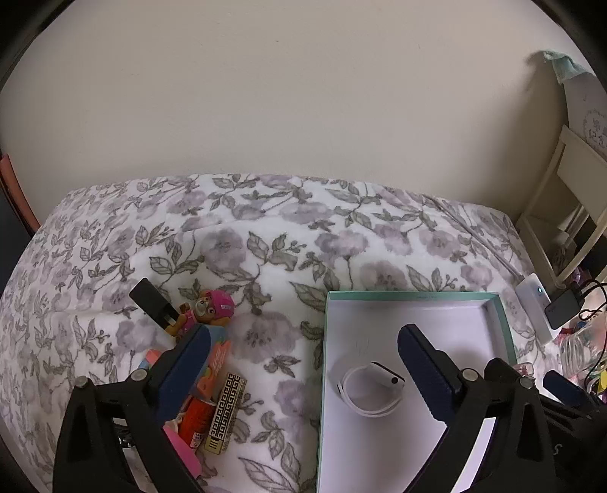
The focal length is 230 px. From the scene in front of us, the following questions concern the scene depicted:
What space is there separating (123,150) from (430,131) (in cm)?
65.8

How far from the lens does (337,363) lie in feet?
0.676

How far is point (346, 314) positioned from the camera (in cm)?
23.7

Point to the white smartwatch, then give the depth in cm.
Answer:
[370, 391], 18.8 cm

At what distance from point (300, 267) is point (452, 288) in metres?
0.202

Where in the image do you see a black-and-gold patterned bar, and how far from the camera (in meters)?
(226, 412), 0.160 meters

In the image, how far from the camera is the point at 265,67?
276 mm

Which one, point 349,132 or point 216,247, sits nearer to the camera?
point 216,247

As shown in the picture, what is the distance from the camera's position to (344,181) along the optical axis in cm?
39.4

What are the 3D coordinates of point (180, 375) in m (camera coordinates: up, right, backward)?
(-0.045, -0.048, -0.075)

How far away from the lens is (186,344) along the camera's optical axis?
86 mm

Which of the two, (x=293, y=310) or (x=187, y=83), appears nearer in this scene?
(x=293, y=310)

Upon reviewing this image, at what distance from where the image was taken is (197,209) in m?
0.349

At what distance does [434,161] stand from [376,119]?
0.448 ft

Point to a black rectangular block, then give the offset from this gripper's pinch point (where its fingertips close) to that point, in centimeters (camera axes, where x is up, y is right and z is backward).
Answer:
(154, 302), offset (-0.8, -15.3, -7.3)

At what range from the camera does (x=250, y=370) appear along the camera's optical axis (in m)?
0.203

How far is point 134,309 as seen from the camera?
23.3 cm

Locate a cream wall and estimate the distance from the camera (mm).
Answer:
(285, 95), 311 mm

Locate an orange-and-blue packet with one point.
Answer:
(216,355)

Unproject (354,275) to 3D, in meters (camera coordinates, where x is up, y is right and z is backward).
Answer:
(-0.017, 0.062, -0.272)

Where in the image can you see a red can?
(197,417)

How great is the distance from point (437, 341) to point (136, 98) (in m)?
0.658

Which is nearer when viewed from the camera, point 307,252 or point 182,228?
point 307,252
